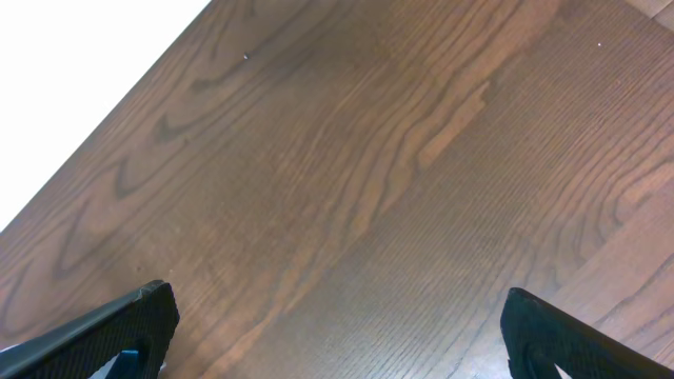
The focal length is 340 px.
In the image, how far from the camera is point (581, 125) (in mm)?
354

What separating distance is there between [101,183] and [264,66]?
26.9cm

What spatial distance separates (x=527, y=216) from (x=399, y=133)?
160 millimetres

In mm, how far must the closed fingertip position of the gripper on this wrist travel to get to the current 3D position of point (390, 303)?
295

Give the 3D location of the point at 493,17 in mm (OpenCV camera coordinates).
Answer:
(181, -194, 384)

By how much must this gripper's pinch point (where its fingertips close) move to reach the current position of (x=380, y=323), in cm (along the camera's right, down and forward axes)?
(5.1, 11.2, 27.3)

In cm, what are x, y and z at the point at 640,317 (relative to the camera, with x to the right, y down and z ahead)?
(29.5, 12.4, 32.6)

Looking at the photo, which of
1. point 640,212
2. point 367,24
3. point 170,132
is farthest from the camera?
point 170,132

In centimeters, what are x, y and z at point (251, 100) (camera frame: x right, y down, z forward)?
(-10.3, -10.9, 42.6)

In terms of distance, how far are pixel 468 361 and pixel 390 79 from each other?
317 millimetres

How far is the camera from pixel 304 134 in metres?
0.409

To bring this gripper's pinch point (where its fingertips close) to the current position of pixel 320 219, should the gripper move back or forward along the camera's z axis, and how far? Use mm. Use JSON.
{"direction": "forward", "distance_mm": 298}

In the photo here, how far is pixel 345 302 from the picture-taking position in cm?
37.7

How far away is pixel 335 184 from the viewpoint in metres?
0.395

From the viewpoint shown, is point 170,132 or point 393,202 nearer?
point 393,202

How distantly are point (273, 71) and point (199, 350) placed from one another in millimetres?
349

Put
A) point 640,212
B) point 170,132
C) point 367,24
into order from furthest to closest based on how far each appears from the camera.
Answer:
point 170,132 → point 367,24 → point 640,212

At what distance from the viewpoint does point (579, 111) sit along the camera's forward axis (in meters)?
0.356

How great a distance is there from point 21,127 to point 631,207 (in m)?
0.653

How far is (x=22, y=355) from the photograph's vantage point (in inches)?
2.46

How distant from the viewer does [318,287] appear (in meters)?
0.385

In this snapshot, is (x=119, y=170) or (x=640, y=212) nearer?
(x=640, y=212)

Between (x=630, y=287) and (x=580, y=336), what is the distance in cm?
36.5

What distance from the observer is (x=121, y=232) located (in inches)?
17.28

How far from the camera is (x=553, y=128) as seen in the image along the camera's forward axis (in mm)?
359

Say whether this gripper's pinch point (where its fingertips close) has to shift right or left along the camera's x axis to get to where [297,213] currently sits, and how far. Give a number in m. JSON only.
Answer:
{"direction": "left", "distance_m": 0.042}
